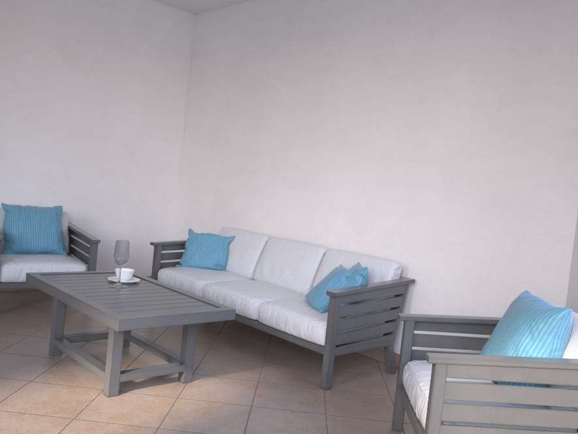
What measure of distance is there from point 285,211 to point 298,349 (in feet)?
4.10

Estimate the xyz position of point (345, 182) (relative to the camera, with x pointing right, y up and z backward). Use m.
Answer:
(0.44, 0.27, -4.51)

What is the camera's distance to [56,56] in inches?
207

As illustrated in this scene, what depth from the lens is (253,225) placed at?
5313 mm

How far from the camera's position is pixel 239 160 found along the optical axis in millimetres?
5501

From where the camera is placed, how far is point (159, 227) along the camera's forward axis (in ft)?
20.2

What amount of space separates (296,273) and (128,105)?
2616 mm

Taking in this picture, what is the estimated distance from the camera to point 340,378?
372 centimetres

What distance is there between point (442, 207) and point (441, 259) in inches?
13.8

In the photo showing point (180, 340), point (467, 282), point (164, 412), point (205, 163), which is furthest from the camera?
point (205, 163)

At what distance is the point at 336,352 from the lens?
11.5 ft

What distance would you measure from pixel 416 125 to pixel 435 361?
87.0 inches

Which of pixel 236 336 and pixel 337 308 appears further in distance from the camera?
pixel 236 336

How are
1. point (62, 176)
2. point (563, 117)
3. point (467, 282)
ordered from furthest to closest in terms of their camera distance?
point (62, 176) > point (467, 282) > point (563, 117)

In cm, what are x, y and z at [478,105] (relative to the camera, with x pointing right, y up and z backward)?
(122, 72, -371)

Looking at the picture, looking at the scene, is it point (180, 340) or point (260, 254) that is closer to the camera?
point (180, 340)

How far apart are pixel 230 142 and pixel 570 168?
3.23m

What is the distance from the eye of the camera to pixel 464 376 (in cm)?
222

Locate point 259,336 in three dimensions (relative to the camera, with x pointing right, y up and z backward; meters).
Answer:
(-0.23, -0.94, -4.56)

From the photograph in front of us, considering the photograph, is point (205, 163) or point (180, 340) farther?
point (205, 163)

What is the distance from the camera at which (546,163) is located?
133 inches

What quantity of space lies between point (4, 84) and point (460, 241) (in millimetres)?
3971

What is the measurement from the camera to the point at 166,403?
303 cm
